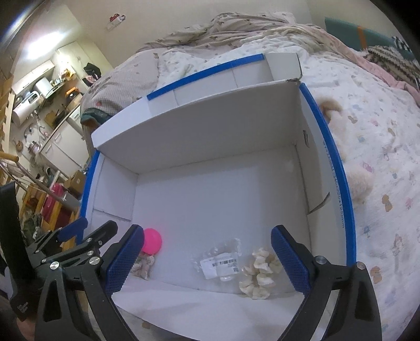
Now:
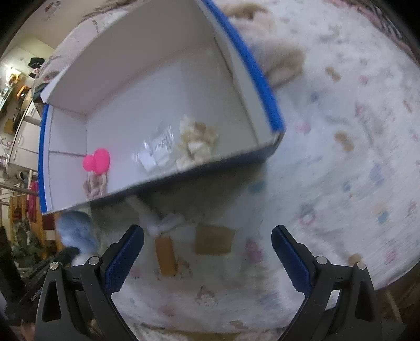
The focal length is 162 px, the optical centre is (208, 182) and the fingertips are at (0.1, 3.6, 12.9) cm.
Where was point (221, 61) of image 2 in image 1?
[301, 184]
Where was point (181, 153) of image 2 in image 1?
[245, 277]
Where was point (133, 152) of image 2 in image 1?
[191, 252]
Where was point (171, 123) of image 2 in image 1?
[240, 240]
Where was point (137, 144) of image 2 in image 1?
[197, 245]
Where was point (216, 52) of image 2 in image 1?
[297, 170]
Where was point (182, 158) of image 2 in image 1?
[246, 282]
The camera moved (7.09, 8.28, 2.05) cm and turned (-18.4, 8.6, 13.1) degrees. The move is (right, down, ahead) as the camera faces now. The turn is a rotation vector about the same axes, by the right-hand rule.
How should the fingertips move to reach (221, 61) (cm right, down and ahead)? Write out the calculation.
Same point in image 1: (301, 184)
Lens distortion: too large to triangulate
Depth: about 18.4 cm
Right of the camera: about 1.9 cm
Down from the camera: about -17.3 cm
From the fingertips = (right, down, depth) - fingertips = (1.9, -17.3, 18.4) - (0.1, 3.6, 12.9) = (1.8, -20.9, 5.5) cm
Between the fingers? no
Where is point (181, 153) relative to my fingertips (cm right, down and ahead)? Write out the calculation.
Same point in image 1: (245, 277)
Lens distortion: too large to triangulate
Depth: about 18.8 cm
Right of the camera: about -3.3 cm
Down from the camera: about -3.4 cm
From the fingertips = (right, down, depth) - fingertips = (-3.3, -3.4, 18.8) - (0.1, 3.6, 12.9) = (-3.4, -7.0, 5.9) cm
Between the fingers? no
